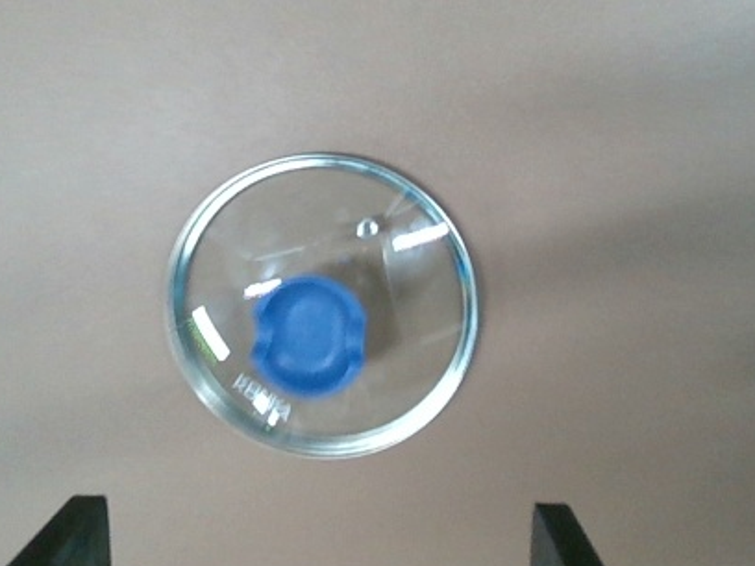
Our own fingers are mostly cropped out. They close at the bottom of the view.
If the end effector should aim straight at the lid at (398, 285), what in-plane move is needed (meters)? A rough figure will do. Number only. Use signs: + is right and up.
0.03, 0.03
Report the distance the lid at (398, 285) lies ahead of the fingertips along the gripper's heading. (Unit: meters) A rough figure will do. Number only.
0.24
